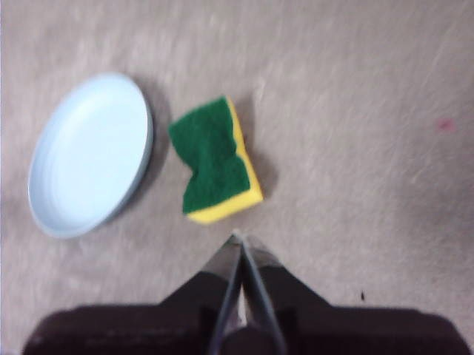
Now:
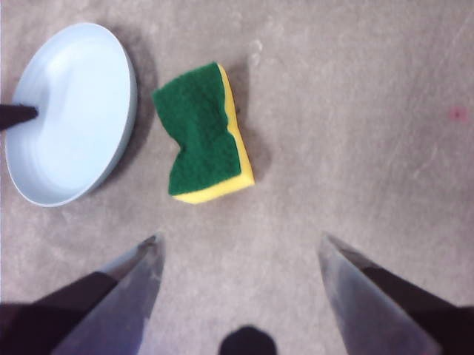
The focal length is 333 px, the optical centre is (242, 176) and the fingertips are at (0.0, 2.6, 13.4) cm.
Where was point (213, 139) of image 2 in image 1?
[223, 160]
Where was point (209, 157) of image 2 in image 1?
[220, 176]
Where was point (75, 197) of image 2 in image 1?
[92, 225]
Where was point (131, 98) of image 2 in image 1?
[148, 133]
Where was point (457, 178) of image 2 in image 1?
[452, 180]
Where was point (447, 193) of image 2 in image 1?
[445, 194]
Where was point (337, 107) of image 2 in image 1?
[335, 128]
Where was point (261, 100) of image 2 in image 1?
[266, 128]
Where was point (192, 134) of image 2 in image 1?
[204, 158]
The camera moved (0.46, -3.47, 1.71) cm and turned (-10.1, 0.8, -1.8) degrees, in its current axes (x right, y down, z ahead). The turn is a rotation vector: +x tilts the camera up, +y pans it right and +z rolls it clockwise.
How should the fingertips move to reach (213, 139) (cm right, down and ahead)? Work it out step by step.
Same point in image 1: (223, 160)
Lens distortion: small
Without the rotation = (223, 160) rotated by (10.1, -0.8, 1.8) degrees = (219, 99)
Shift in y = 99 - 139 = -40 px
Pixels from centre = 99 - 176 = -77 px
Depth = (focal length * move down - pixels from centre * move ahead) / shift = (333 * (-3.47) - (-77) * 1.71) / (-40) = (-1155.51 - (-131.67)) / (-40) = -1023.84 / (-40) = 25.6 cm
Right of the camera = (x - centre x) * depth / focal length = (213 - 242) * 25.6 / 333 = -2.2 cm
Down from the camera = (y - centre y) * depth / focal length = (139 - 176) * 25.6 / 333 = -2.8 cm
Offset = (right, down, depth) - fingertips = (-2.2, -2.8, 25.6) - (0.0, 2.6, 13.4) = (-2.2, -5.4, 12.2) cm
Would closing now pinch that exact spot? no
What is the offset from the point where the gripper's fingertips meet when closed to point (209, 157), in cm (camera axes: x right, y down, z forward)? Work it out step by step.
Same point in image 1: (220, 176)
Lens distortion: small
Without the rotation = (220, 176) rotated by (10.1, -0.8, 1.8) degrees = (216, 116)
Shift in y = 116 - 157 = -41 px
Pixels from centre = 116 - 176 = -60 px
Depth = (focal length * move down - pixels from centre * move ahead) / shift = (333 * (-3.47) - (-60) * 1.71) / (-41) = (-1155.51 - (-102.6)) / (-41) = -1052.91 / (-41) = 25.7 cm
Right of the camera = (x - centre x) * depth / focal length = (209 - 242) * 25.7 / 333 = -2.5 cm
Down from the camera = (y - centre y) * depth / focal length = (157 - 176) * 25.7 / 333 = -1.5 cm
Offset = (right, down, depth) - fingertips = (-2.5, -1.5, 25.7) - (0.0, 2.6, 13.4) = (-2.5, -4.1, 12.3) cm
Would closing now pinch that exact spot? no
